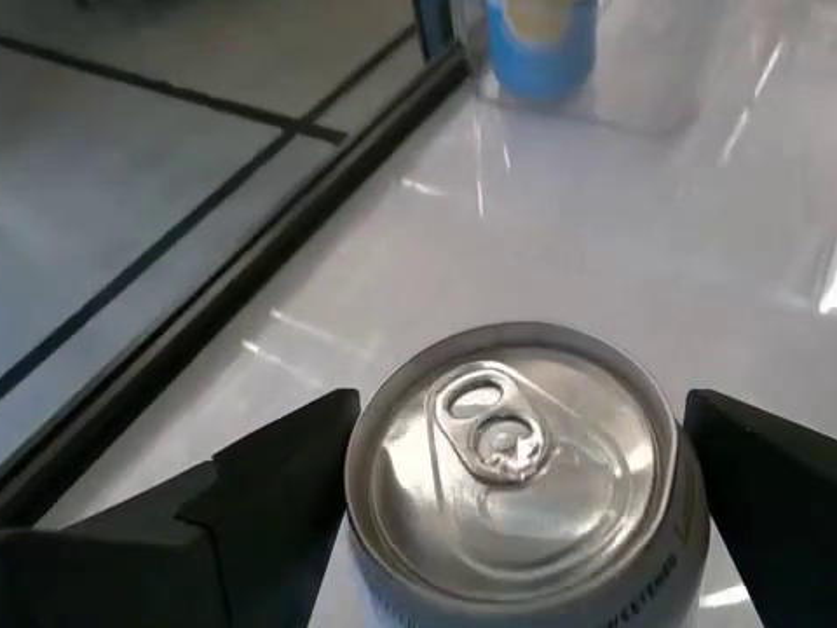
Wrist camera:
### In which lateral direction, left or right, does the blue-and-white lemon soda can sit relative to the gripper?
right

### How far forward, along the gripper's axis, is the blue-and-white lemon soda can from the tips of the jaws in inches? Number only.
10.3

